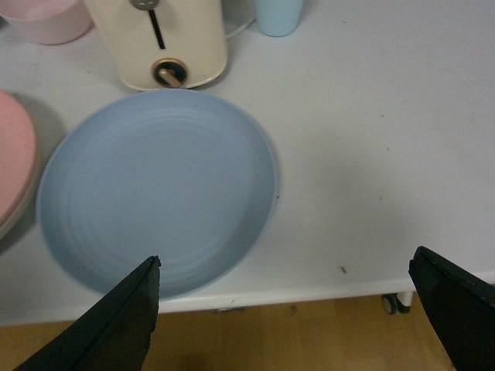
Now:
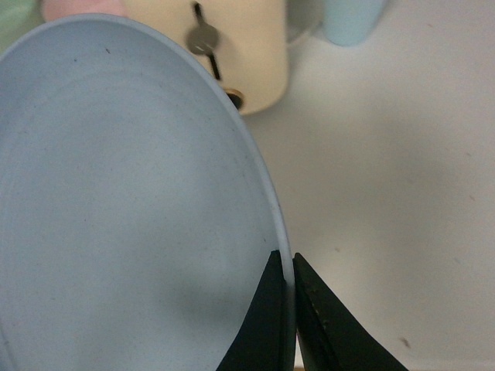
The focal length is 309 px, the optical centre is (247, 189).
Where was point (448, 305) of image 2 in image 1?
[377, 235]
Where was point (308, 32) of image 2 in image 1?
[244, 26]
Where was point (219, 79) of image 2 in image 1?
[163, 47]
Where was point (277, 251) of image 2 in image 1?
on the gripper
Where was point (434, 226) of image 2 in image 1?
[360, 172]
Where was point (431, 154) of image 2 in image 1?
[353, 117]
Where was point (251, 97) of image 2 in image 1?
[194, 69]
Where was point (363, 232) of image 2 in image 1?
[300, 180]
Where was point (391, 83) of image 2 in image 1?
[317, 64]
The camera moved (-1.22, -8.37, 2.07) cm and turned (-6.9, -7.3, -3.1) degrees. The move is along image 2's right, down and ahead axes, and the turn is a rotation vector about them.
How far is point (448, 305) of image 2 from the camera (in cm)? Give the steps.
Same point in image 1: (377, 235)
Lens distortion: small
Corrected for the turn = (377, 235) rotated by (6.9, 7.3, 3.1) degrees = (422, 208)
Shift in y = 208 - 305 = -97 px
Pixels from centre = 208 - 189 = 19 px
Depth = (focal length · move down - pixels from centre · move ahead) / shift = (309 · (-8.37) - 19 · 2.07) / (-97) = (-2586.33 - 39.33) / (-97) = -2625.66 / (-97) = 27.1 cm
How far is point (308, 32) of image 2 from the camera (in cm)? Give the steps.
Same point in image 1: (244, 26)
Lens distortion: small
Corrected for the turn = (244, 26) rotated by (6.9, 7.3, 3.1) degrees = (296, -26)
Shift in y = -26 - 32 = -58 px
Pixels from centre = -26 - 189 = -215 px
Depth = (focal length · move down - pixels from centre · move ahead) / shift = (309 · (-8.37) - (-215) · 2.07) / (-58) = (-2586.33 - (-445.05)) / (-58) = -2141.28 / (-58) = 36.9 cm
